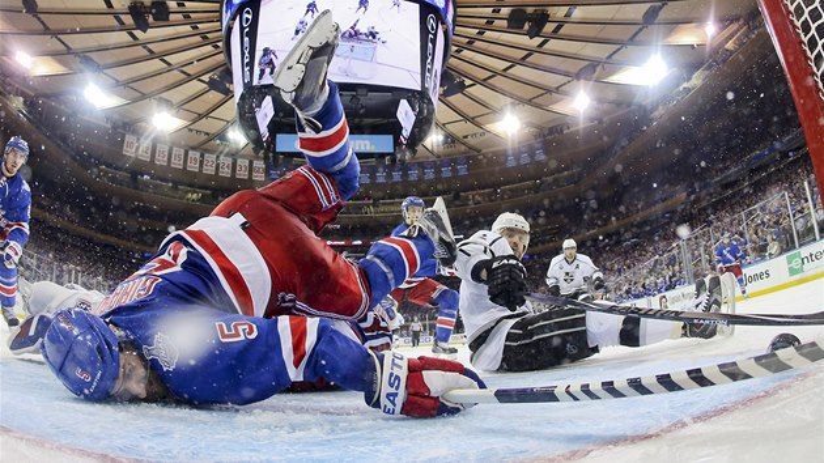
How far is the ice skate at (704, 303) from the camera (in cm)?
323.4
